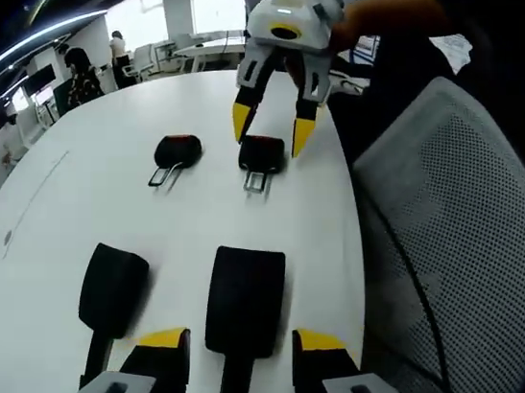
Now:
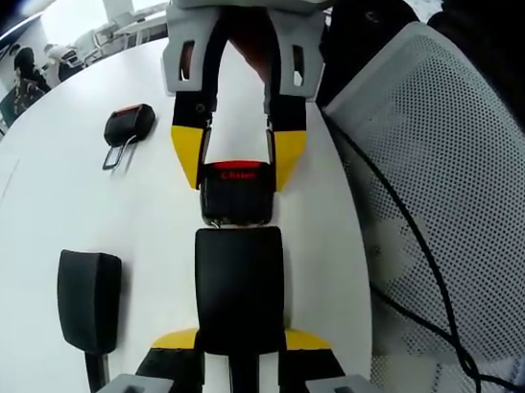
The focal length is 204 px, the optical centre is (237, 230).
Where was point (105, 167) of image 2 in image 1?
[150, 183]
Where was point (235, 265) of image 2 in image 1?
[245, 286]
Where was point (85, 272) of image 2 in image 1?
[115, 265]
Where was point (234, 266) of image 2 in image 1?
[244, 287]
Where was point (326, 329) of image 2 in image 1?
hidden
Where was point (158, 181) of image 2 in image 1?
[195, 206]
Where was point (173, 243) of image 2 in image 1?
[197, 261]
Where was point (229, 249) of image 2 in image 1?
[243, 272]
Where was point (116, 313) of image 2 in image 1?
[133, 307]
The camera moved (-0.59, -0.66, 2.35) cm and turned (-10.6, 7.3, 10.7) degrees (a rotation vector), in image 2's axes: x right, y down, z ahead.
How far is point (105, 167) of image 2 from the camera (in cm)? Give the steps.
Same point in image 1: (150, 183)
Lens distortion: too large to triangulate
Estimated depth ≈ 15.8 cm
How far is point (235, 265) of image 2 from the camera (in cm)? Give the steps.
Same point in image 1: (245, 286)
Lens distortion: small
Corrected for the turn = (245, 286) rotated by (10.6, -7.3, -10.7) degrees = (226, 247)
Parallax in y = 247 − 265 = -18 px
Pixels from centre = 247 − 230 = 17 px
Depth = (focal length × move down − pixels from centre × move ahead) / parallax = (204 × (-0.66) − 17 × 2.35) / (-18) = (-134.64 − 39.95) / (-18) = -174.59 / (-18) = 9.7 cm
